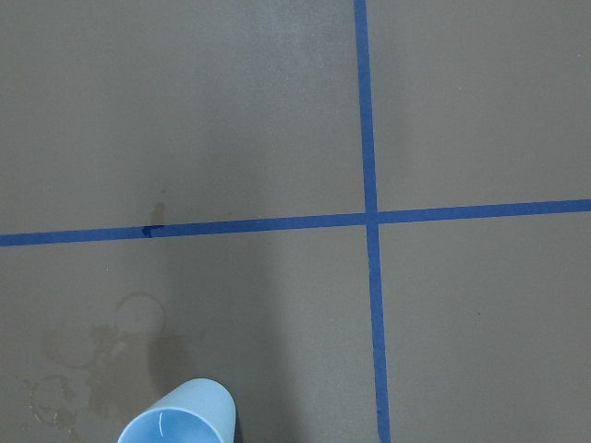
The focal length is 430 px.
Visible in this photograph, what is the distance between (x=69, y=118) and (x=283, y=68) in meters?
0.187

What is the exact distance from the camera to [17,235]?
36.5 cm

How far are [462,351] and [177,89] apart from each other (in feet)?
1.060

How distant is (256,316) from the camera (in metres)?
0.359

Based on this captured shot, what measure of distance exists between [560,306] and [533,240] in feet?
0.195

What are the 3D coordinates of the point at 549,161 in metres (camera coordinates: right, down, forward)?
(0.209, -0.048, 0.350)

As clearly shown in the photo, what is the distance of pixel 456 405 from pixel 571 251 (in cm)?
15.9

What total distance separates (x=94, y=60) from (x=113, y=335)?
23.5 cm

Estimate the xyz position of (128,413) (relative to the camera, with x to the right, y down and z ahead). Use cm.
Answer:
(-14.3, 16.6, 36.4)

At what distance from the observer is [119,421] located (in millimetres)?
364

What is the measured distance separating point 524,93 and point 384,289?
0.651 feet

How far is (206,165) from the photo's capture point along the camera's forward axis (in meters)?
0.359

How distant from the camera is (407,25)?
1.157 ft

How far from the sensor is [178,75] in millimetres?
359

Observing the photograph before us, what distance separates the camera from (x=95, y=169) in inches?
14.27

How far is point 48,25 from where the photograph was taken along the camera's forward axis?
1.190 ft

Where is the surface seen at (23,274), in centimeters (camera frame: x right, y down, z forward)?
(-23.4, 4.7, 36.5)

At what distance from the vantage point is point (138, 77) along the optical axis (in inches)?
14.19
